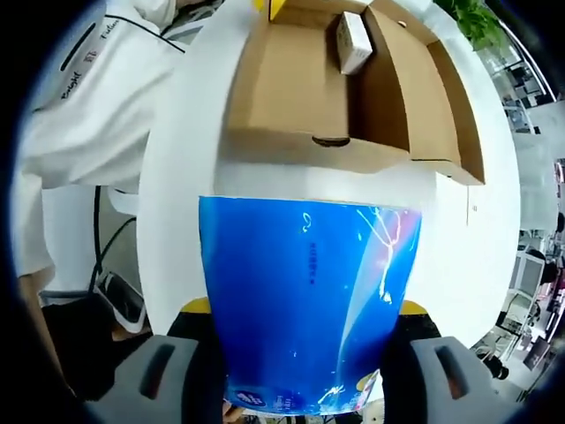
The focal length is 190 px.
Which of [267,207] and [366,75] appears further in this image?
[366,75]

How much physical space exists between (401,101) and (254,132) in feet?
0.469

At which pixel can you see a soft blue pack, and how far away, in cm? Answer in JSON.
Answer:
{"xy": [309, 300], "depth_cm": 6.3}

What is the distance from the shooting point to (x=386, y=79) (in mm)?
151

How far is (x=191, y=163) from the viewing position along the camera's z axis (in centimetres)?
19.4

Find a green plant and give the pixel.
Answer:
[472, 18]

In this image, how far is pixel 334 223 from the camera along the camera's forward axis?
64 mm

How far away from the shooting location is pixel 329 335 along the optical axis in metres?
0.062

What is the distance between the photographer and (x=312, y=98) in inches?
8.31

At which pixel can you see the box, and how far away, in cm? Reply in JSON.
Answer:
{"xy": [327, 88], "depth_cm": 21.4}

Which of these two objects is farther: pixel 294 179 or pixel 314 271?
pixel 294 179

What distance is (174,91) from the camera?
0.182 meters

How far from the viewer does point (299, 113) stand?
8.24 inches

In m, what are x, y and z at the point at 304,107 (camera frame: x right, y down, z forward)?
(0.008, -0.139, 0.210)

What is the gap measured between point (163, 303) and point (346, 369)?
25.3 centimetres

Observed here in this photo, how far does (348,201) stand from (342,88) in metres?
0.166

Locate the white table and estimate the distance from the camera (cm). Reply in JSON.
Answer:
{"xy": [185, 230], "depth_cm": 19.5}

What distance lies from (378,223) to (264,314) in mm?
54

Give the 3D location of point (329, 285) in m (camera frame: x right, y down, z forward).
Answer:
(0.011, 0.025, 0.064)

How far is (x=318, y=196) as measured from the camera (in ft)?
0.712

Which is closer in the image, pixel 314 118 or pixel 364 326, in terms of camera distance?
pixel 364 326
